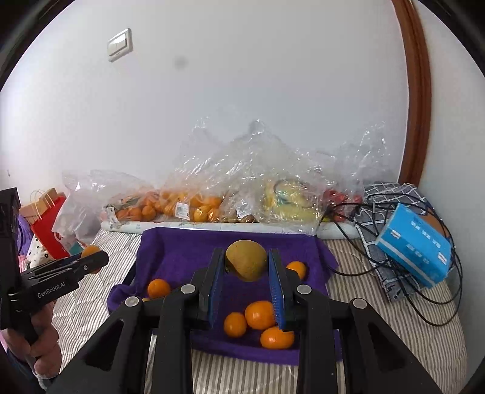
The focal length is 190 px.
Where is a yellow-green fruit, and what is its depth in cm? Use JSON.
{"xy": [246, 259], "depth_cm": 10.9}
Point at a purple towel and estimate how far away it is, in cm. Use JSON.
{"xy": [170, 255], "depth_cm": 35.8}
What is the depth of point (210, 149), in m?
0.40
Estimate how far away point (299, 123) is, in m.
0.40
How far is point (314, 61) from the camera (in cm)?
30.7
